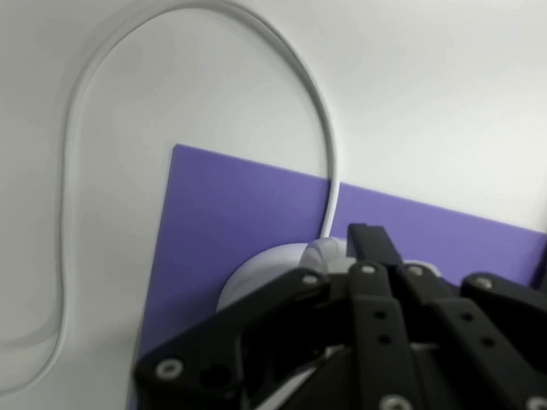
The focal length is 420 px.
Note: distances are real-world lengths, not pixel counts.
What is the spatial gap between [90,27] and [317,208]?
0.20m

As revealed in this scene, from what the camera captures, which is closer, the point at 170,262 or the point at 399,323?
the point at 399,323

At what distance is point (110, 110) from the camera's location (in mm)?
300

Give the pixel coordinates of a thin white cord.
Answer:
[331, 159]

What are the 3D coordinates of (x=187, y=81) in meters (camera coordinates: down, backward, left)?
(-0.086, -0.292, 0.059)

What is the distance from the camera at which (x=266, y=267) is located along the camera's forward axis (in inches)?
12.27

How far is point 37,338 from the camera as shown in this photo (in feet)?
1.17

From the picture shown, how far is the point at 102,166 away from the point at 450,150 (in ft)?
0.83

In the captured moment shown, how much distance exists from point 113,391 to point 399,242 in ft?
0.87

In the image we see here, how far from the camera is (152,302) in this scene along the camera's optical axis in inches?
13.45

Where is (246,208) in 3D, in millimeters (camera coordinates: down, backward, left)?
(3, -315, 20)

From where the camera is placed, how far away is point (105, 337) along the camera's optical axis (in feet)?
1.16

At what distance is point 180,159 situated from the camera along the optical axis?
1.007 feet

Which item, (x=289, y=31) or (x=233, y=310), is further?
(x=289, y=31)

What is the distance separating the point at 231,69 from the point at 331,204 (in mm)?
118

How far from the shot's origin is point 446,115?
11.39 inches

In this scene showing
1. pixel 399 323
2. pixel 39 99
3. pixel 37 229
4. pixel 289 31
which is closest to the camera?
pixel 399 323

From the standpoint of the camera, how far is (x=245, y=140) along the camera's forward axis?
11.86 inches
